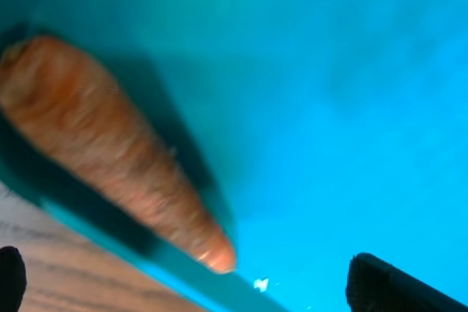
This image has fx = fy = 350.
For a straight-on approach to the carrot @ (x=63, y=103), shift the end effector 2.8 cm left and 4.5 cm up.
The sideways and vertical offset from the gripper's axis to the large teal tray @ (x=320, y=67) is 5.0 cm right and 4.1 cm up.
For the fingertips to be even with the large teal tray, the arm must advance 5.6 cm.
